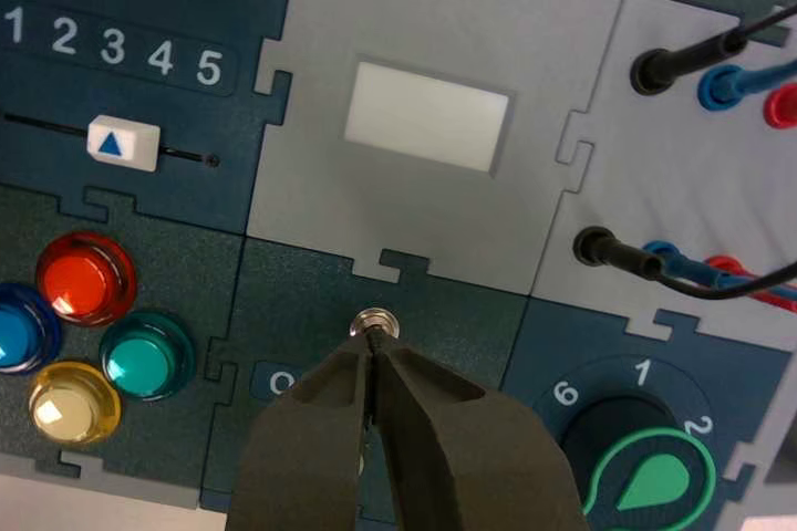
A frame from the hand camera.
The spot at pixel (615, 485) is 21 millimetres above the table.
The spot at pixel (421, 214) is 0 millimetres above the table.
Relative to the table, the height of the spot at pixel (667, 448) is 21 millimetres.
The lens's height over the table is 157 millimetres.
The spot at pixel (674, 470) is 22 millimetres above the table.
